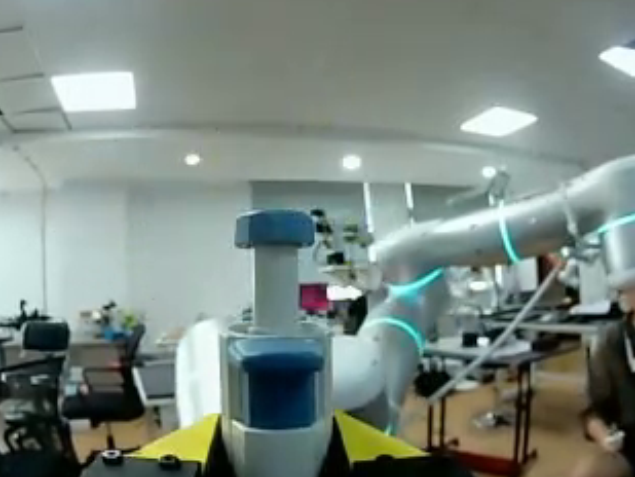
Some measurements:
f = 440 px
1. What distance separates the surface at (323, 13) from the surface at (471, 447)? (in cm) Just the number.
291
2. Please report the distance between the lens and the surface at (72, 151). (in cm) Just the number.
365
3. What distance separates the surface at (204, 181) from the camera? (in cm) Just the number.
532
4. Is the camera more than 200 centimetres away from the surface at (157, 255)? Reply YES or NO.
YES
